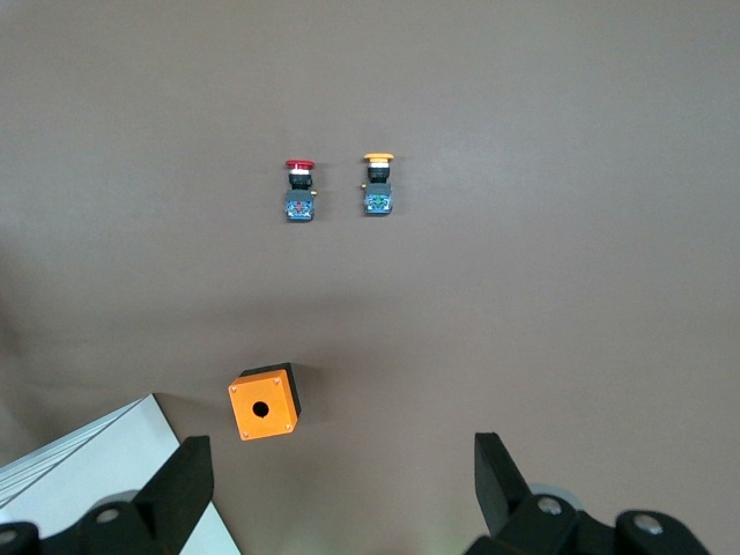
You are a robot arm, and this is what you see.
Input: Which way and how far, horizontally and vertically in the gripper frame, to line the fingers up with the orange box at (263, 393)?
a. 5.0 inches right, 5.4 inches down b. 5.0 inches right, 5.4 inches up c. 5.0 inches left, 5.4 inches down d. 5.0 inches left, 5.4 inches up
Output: c
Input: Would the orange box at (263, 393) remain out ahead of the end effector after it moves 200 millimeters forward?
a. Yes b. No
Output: a
